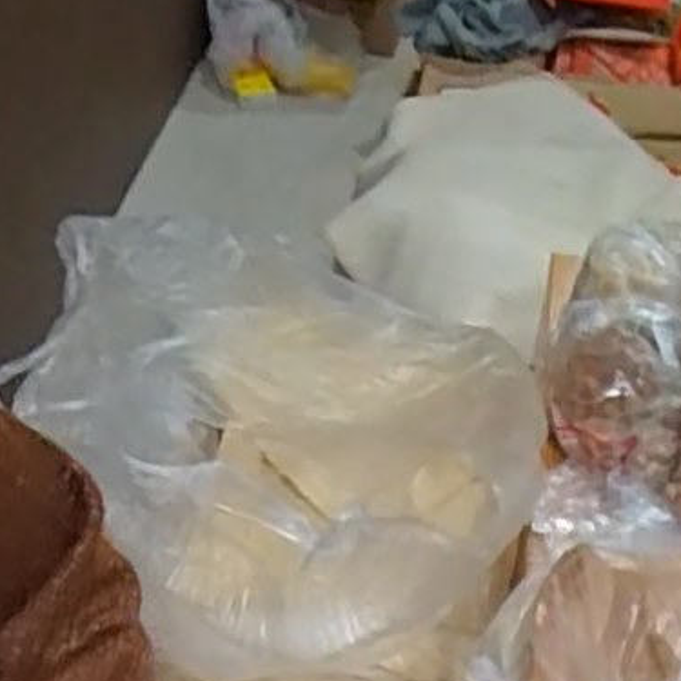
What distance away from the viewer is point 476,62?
2139 mm

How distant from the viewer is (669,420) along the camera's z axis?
0.812m

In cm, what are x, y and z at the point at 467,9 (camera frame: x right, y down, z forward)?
(24.6, -62.9, 214.8)

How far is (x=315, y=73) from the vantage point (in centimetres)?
264.4

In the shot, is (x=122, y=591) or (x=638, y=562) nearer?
(x=122, y=591)

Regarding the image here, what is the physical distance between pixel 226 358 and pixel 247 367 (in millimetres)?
17

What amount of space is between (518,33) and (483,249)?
29.48 inches

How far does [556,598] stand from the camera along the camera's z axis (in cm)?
66.9

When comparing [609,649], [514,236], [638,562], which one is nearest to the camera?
[609,649]

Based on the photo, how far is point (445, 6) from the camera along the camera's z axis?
85.69 inches

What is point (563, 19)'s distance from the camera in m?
2.220

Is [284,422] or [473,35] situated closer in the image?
[284,422]

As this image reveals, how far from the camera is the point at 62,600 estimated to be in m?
0.366

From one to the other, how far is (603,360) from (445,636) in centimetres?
25.3

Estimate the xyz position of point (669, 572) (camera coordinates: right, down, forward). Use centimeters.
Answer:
(20.3, 14.4, 65.6)

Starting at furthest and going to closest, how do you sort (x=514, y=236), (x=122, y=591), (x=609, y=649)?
(x=514, y=236) > (x=609, y=649) > (x=122, y=591)

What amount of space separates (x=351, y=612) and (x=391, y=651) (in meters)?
0.196

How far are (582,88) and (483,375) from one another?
135.2 centimetres

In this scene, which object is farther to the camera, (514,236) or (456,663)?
(514,236)

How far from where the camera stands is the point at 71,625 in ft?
1.217

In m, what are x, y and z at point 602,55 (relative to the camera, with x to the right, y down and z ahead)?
(0.537, -0.583, 2.261)

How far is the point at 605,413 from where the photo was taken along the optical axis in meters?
0.812

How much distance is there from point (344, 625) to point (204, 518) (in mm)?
123
